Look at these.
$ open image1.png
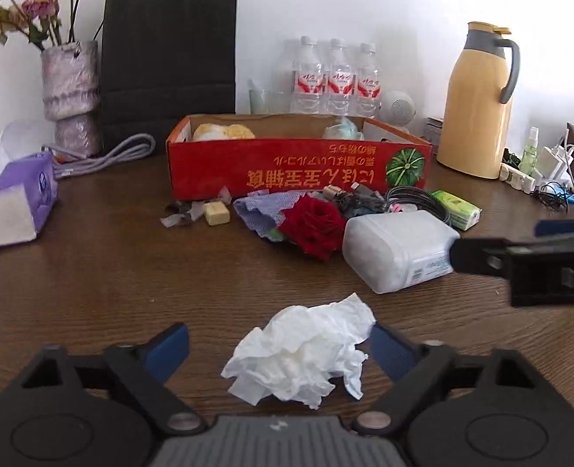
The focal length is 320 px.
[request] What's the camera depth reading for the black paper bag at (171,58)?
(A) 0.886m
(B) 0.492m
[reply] (B) 0.492m
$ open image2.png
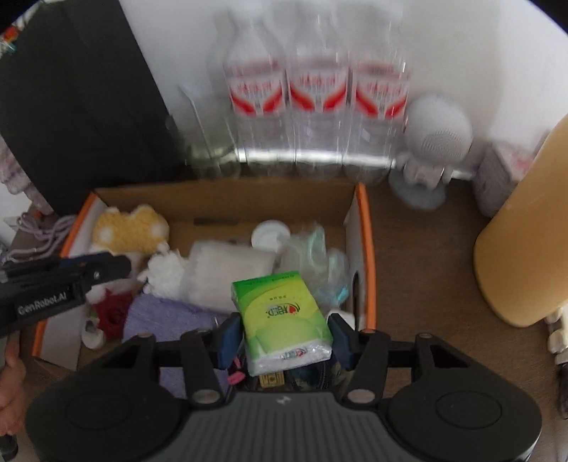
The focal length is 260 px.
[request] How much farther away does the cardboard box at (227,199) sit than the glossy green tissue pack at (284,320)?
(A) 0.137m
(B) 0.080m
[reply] (A) 0.137m
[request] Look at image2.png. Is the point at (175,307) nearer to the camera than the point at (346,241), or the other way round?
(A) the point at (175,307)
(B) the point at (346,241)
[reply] (A) the point at (175,307)
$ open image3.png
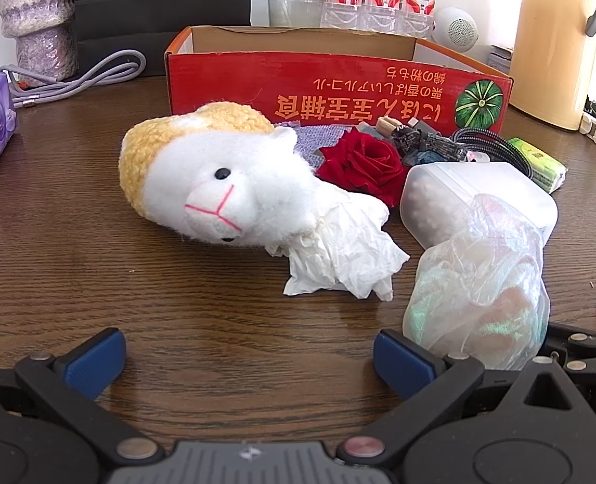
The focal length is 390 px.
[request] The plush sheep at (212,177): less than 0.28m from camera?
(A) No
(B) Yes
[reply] (B) Yes
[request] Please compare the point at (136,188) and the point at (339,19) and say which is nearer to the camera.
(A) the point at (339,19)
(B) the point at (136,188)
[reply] (B) the point at (136,188)
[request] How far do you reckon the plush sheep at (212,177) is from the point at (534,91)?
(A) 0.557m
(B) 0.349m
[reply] (A) 0.557m
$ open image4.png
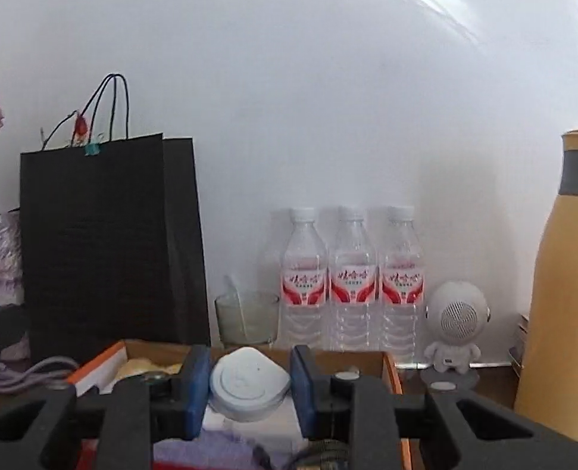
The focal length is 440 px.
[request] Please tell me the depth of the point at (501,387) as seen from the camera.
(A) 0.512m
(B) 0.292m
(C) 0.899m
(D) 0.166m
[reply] (A) 0.512m
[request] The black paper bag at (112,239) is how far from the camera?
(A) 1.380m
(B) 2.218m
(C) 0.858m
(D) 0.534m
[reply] (D) 0.534m
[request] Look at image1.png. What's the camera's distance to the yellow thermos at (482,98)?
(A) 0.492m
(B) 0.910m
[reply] (A) 0.492m
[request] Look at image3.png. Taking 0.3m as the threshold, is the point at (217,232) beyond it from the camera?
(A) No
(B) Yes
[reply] (A) No
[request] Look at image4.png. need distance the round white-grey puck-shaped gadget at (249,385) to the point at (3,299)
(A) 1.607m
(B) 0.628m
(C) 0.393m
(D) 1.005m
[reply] (B) 0.628m
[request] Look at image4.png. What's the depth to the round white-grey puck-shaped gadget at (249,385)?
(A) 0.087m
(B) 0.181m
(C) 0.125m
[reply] (C) 0.125m
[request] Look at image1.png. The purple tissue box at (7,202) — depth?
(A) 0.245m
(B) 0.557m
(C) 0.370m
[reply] (A) 0.245m
